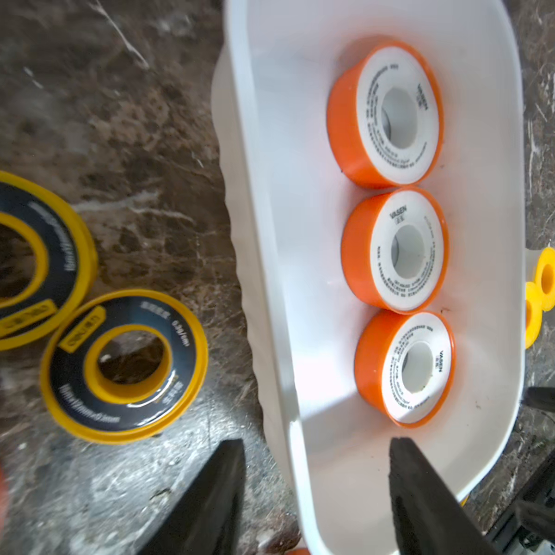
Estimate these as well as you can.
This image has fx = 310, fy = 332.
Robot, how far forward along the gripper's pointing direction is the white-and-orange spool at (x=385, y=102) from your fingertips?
0.14 metres
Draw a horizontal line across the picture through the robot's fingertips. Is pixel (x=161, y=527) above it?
no
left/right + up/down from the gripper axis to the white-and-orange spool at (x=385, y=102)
right 0.04 metres, up 0.09 metres
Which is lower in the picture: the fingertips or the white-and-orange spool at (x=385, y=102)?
the fingertips
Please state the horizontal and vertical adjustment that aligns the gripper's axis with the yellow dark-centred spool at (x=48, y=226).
left 0.09 metres, up 0.05 metres
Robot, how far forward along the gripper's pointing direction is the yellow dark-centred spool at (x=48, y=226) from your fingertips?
0.04 metres
